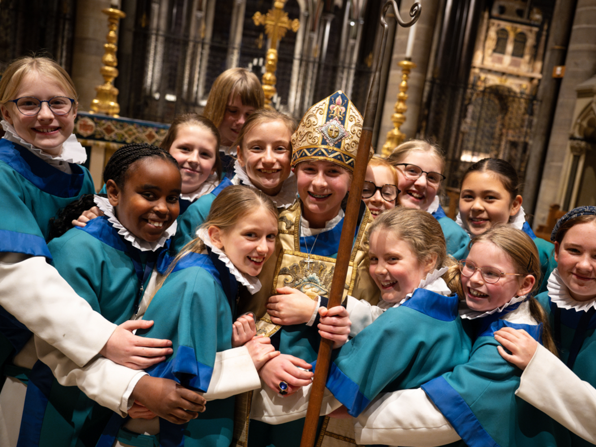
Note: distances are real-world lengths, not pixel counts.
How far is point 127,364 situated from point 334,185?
1.00 metres

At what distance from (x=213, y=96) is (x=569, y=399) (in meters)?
2.34

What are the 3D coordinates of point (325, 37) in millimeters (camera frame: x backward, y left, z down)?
(-16867, -913, -6085)

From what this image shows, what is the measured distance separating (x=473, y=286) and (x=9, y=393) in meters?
1.76

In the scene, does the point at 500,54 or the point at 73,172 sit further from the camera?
the point at 500,54

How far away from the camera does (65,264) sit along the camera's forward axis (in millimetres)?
1813

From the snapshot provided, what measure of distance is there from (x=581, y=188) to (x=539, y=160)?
1.52 m

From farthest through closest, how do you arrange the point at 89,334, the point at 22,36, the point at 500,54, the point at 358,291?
the point at 500,54, the point at 22,36, the point at 358,291, the point at 89,334

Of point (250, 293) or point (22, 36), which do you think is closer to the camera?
point (250, 293)

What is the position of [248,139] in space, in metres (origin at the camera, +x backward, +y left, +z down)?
(-2.30, 0.22, -0.37)

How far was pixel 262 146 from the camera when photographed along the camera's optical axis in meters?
2.28

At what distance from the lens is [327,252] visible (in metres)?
2.13

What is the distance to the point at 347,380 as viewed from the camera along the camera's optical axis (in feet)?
5.68

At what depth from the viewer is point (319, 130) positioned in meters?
2.06

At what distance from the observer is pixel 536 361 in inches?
65.8

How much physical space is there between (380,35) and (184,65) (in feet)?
46.5

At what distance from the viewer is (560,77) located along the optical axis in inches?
405

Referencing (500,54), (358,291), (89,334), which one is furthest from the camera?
(500,54)

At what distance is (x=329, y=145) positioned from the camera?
6.70 ft

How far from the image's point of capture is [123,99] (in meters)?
12.8

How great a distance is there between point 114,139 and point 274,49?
1.86 meters

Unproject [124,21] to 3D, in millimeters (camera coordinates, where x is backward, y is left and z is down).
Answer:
(-11858, 3930, -4579)

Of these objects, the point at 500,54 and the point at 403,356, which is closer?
the point at 403,356
